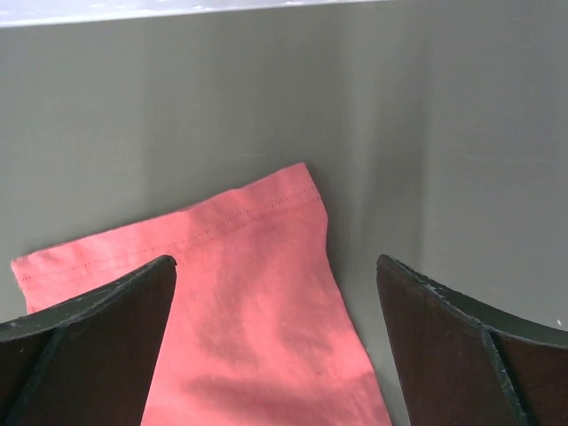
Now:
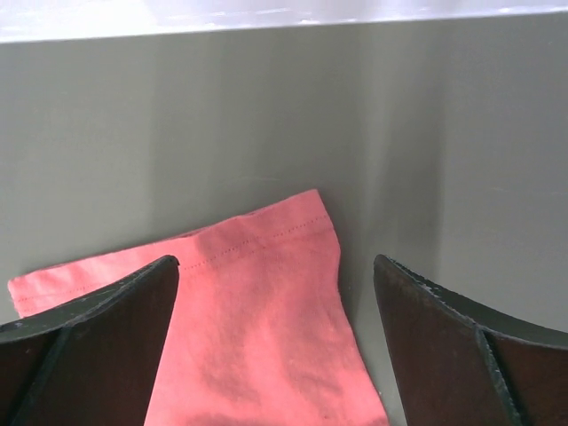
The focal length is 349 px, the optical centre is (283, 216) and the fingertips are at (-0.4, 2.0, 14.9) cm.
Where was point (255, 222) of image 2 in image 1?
[247, 195]
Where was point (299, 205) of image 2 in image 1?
[288, 178]
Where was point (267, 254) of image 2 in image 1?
[259, 225]
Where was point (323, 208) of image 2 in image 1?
[310, 179]
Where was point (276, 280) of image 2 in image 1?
[268, 249]
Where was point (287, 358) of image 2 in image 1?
[280, 321]
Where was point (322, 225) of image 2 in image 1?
[310, 196]
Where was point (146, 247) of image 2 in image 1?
[144, 223]
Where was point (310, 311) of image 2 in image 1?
[301, 277]
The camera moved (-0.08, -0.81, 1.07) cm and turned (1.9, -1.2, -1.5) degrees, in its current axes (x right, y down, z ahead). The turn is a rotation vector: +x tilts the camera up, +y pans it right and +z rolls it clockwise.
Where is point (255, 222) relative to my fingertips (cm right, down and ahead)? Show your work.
Match in image 1: (247, 195)
Lens distortion: small
With the camera's turn undone = (247, 195) rotated by (-1.9, 1.2, 1.5) degrees = (255, 206)
Parallax in y = 206 - 222 = -16 px
Pixels from centre = 206 - 216 = -10 px
Depth = (focal length * move down - pixels from centre * move ahead) / parallax = (349 * (-0.81) - (-10) * 1.07) / (-16) = (-282.69 - (-10.7)) / (-16) = -271.99 / (-16) = 17.0 cm
Right of the camera = (x - centre x) * depth / focal length = (255 - 283) * 17.0 / 349 = -1.4 cm
Down from the camera = (y - centre y) * depth / focal length = (222 - 216) * 17.0 / 349 = 0.3 cm
From the fingertips = (right, down, depth) - fingertips = (-1.4, 0.3, 17.0) - (-0.4, 2.0, 14.9) = (-1.0, -1.7, 2.1) cm
Would closing now pinch that exact spot? no
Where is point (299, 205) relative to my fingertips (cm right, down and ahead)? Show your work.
Match in image 1: (288, 178)
Lens distortion: small
With the camera's turn undone = (288, 178) rotated by (-1.9, 1.2, 1.5) degrees = (296, 190)
Parallax in y = 190 - 205 = -15 px
Pixels from centre = 190 - 216 = -26 px
Depth = (focal length * move down - pixels from centre * move ahead) / parallax = (349 * (-0.81) - (-26) * 1.07) / (-15) = (-282.69 - (-27.82)) / (-15) = -254.87 / (-15) = 17.0 cm
Right of the camera = (x - centre x) * depth / focal length = (299 - 283) * 17.0 / 349 = 0.8 cm
Down from the camera = (y - centre y) * depth / focal length = (205 - 216) * 17.0 / 349 = -0.5 cm
From the fingertips = (right, down, depth) - fingertips = (0.8, -0.5, 17.0) - (-0.4, 2.0, 14.9) = (1.2, -2.5, 2.1) cm
Would closing now pinch that exact spot? no
